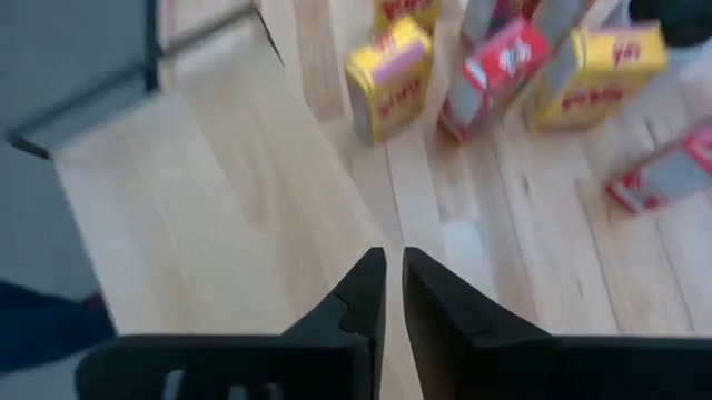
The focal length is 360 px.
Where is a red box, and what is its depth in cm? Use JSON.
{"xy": [495, 71], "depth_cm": 29.6}
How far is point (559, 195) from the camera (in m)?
0.393
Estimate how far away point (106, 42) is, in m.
1.552
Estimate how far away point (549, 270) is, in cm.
37.5
